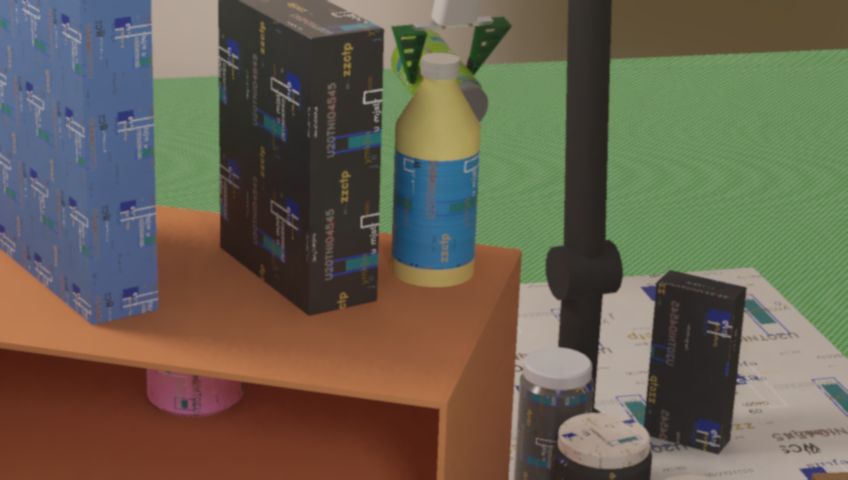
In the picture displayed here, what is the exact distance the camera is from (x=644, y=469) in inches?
65.01

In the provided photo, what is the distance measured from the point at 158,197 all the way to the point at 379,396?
3709 mm

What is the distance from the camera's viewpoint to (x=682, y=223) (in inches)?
194.08

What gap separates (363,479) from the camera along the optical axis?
4.915 ft

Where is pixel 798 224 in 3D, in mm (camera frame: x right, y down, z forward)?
(988, -41, 4951)

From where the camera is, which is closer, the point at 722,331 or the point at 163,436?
the point at 163,436

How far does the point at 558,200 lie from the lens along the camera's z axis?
5055mm

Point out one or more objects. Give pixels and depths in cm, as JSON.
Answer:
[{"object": "box", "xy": [694, 360], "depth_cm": 183.0}]

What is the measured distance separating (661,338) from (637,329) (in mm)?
280

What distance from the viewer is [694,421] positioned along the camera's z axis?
6.079 ft

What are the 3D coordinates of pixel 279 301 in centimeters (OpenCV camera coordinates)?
(-11.4, 4.8, 147.6)

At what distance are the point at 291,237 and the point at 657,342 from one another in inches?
20.59

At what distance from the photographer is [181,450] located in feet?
5.026

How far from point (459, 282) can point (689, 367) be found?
40.2 cm

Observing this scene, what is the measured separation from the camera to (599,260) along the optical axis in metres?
1.762

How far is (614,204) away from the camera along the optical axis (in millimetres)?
5041

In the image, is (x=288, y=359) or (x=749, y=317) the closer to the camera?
(x=288, y=359)

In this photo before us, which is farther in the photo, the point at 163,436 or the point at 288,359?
the point at 163,436
